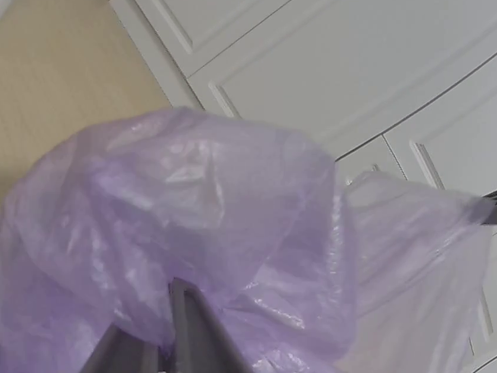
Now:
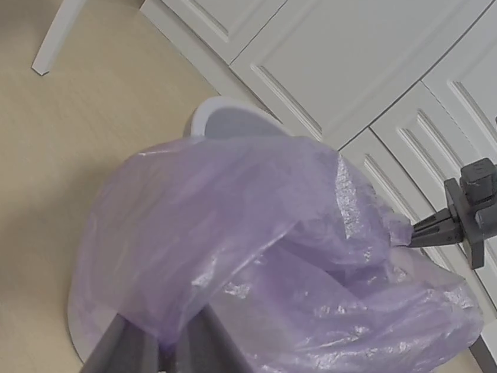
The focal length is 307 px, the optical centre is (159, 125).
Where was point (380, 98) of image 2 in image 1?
[336, 144]
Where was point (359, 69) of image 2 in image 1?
[320, 109]
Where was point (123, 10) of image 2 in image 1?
[91, 0]
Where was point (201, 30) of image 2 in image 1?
[165, 35]
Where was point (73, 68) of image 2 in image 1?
[7, 55]
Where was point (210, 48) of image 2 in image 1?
[171, 56]
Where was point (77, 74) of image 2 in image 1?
[9, 64]
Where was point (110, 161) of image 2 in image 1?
[18, 168]
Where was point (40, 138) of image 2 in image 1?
out of view
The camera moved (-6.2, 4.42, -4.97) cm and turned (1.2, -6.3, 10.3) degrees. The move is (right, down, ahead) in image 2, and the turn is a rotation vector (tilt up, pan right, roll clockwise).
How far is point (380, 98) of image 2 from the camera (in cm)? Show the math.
Match in image 1: (336, 144)
Lens distortion: too large to triangulate
Estimated depth ≈ 69.5 cm
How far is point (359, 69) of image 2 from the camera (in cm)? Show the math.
Match in image 1: (320, 109)
Lens distortion: too large to triangulate
Estimated depth ≈ 71.5 cm
